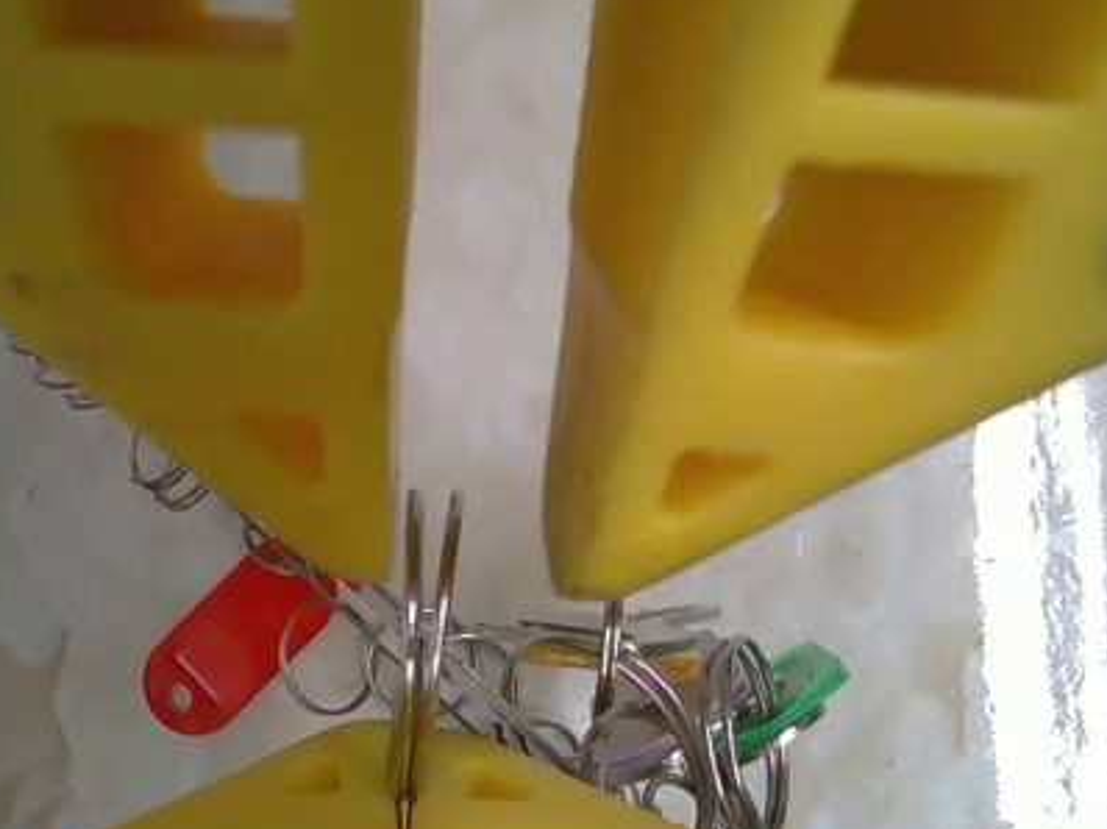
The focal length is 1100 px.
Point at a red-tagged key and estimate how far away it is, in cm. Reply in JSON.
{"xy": [215, 657], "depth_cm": 22.8}
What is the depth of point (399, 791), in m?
0.078
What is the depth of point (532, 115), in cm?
23.5
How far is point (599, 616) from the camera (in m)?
0.216
